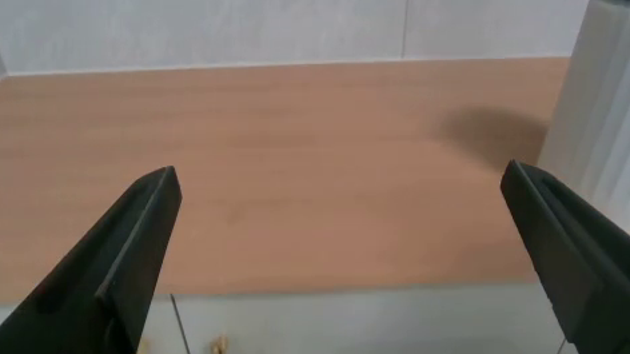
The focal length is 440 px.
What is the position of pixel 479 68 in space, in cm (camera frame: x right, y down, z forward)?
(30.7, -20.1, 82.2)

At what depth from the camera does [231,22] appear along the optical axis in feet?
2.670

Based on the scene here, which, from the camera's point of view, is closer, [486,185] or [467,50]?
[486,185]

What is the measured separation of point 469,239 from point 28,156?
1.768 feet

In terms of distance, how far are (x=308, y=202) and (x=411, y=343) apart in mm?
173

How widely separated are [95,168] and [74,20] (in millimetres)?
422

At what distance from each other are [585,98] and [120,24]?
755 millimetres

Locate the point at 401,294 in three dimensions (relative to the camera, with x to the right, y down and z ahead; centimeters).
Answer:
(7.3, 10.1, 36.8)

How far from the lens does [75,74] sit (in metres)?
0.828

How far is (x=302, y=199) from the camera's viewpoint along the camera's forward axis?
45.8 centimetres

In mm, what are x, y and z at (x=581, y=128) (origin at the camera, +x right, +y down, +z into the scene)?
(235, -42, 385)

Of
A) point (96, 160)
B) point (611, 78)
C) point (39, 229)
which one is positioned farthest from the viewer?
point (96, 160)

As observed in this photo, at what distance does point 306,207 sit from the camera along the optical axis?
0.446 meters

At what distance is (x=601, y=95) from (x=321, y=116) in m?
0.359

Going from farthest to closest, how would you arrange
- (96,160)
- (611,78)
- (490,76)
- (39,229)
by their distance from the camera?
(490,76), (96,160), (39,229), (611,78)

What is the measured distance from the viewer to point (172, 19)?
803 mm

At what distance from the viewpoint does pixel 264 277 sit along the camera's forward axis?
1.192 ft

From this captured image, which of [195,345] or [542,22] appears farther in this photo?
[542,22]

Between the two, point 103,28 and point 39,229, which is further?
point 103,28

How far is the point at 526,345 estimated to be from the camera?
432 millimetres

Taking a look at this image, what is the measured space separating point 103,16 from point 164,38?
0.363 feet

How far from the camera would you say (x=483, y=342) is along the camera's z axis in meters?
0.423

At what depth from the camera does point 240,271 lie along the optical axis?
1.209ft
